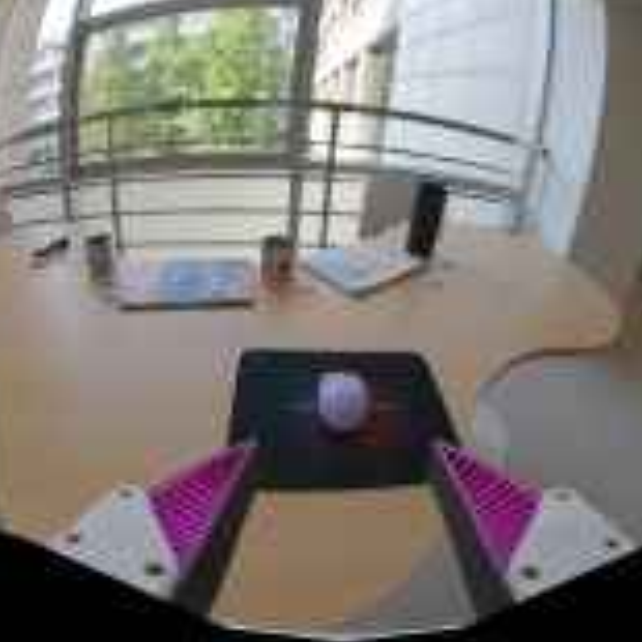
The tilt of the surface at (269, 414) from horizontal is 0 deg.
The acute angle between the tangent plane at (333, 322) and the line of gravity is 90 deg.
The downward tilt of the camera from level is 33 deg.
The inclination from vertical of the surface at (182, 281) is 89 deg.
